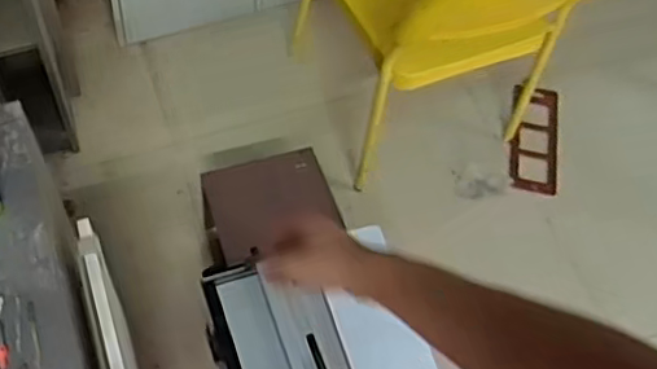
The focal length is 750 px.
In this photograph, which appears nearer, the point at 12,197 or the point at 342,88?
the point at 12,197

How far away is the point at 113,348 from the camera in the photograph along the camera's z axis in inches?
39.89

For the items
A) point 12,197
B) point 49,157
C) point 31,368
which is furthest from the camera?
point 49,157

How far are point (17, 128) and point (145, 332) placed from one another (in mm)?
813

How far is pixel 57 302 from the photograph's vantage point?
90.4 cm

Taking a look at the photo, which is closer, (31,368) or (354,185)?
(31,368)

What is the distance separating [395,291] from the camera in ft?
2.119

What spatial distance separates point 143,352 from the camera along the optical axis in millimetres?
1660

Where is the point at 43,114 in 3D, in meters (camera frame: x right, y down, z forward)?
(-0.701, -0.171, 1.743)

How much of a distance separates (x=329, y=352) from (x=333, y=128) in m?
0.702

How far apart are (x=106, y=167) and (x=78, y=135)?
11.2cm

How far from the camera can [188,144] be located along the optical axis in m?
1.786

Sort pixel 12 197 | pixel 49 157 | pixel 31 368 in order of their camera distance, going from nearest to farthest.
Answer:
pixel 31 368
pixel 12 197
pixel 49 157

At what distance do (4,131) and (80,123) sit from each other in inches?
35.25

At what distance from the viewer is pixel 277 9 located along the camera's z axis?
2097 millimetres

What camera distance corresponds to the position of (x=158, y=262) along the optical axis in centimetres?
174.9

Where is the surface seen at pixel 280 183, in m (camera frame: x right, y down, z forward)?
(-0.103, -0.004, 1.550)

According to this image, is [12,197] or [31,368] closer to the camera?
[31,368]

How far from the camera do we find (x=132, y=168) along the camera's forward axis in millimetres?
1790

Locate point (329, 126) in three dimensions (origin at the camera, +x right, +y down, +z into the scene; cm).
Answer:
(-0.3, -15.0, 192.7)

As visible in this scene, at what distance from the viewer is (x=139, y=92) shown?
6.332ft

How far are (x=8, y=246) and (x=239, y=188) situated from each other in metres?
0.662

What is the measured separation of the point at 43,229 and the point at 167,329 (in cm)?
79.4
